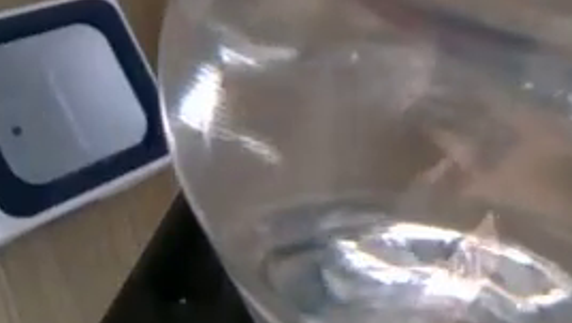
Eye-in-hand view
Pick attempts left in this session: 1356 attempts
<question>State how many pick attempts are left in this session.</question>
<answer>There are 1356 attempts left in this session.</answer>
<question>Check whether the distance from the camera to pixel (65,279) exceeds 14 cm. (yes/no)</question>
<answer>yes</answer>
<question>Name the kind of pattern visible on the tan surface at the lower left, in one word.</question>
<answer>Woodgrain</answer>
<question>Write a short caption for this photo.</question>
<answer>Shiny transparent object in close-up</answer>
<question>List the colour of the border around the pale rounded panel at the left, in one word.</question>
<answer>Navy</answer>
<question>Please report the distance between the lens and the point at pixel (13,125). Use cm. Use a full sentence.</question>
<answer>Judging by eye, the point at pixel (13,125) is 32.6 cm from the camera.</answer>
